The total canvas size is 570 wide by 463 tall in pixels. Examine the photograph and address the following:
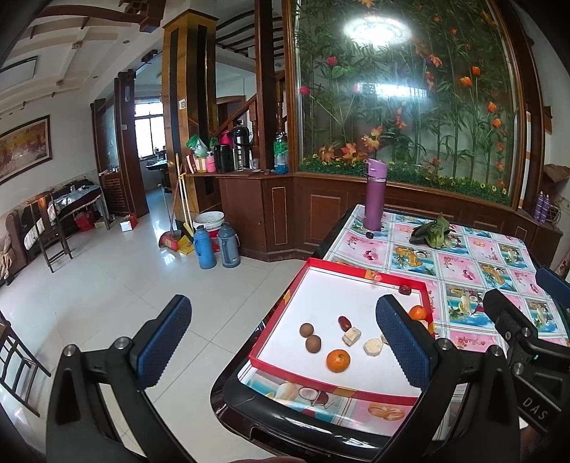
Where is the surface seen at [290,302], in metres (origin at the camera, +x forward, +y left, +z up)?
(0.375, -0.015, -0.119)

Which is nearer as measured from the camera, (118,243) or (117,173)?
(118,243)

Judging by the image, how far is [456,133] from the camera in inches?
39.49

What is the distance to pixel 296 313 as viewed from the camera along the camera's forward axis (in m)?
0.351

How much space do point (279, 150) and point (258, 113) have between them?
1.124 feet

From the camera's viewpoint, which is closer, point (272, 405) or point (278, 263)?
point (272, 405)

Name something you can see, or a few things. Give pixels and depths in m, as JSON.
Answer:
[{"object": "white floor", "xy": [261, 291], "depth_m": 1.517}]

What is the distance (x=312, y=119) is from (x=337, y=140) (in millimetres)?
247

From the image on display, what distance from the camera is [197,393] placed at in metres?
0.801

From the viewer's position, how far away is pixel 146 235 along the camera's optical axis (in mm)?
2380

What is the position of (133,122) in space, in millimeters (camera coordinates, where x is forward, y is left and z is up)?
(2480, 2312, 1738)

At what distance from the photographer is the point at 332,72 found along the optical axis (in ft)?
3.864

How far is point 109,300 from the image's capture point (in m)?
1.310

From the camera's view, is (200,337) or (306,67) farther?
(306,67)

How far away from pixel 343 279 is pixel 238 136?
5.455ft

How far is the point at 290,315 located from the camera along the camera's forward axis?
0.348m

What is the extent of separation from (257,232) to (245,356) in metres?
1.470

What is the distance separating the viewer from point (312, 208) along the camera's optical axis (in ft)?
5.305
